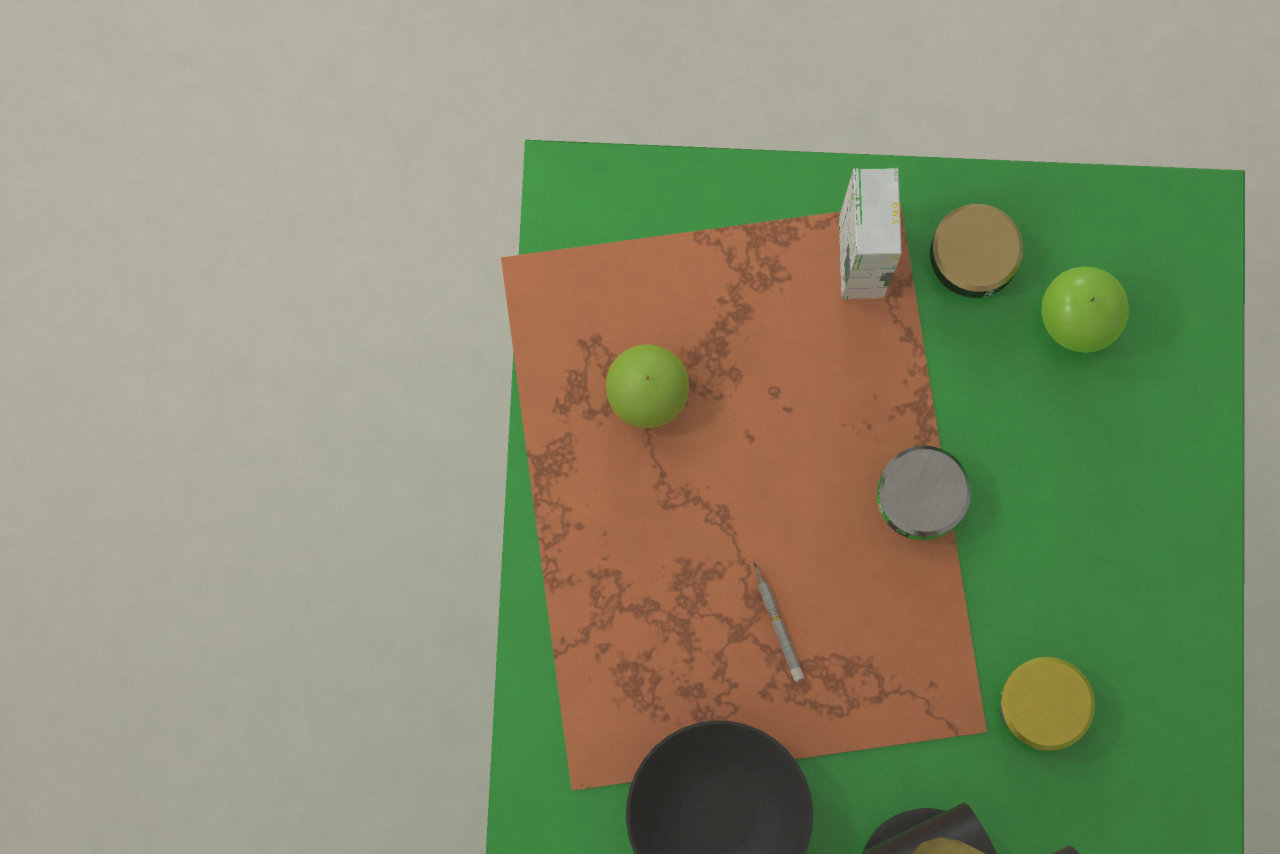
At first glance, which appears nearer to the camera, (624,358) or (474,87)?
(624,358)

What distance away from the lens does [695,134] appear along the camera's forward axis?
3.262 meters

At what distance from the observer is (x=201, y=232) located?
10.628ft

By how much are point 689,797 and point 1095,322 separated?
574mm

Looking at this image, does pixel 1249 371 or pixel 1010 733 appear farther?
pixel 1249 371

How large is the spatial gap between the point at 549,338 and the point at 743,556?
27.6cm

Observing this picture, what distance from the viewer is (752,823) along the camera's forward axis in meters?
2.315

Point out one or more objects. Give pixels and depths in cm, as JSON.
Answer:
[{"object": "can", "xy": [976, 250], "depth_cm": 238.2}]

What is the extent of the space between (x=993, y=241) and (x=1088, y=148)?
92.6cm

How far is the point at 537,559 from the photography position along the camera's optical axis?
2365 millimetres

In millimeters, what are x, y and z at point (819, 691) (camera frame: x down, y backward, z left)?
(244, -2341, -166)

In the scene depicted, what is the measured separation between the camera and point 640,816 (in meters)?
2.294

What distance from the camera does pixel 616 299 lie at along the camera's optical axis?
2.408m

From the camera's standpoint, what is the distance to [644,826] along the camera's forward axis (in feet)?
7.532

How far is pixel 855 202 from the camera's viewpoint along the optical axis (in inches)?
88.48

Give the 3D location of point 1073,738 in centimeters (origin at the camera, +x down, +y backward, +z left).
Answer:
(28.2, -230.0, -39.3)

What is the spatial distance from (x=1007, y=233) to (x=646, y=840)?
65.8 cm
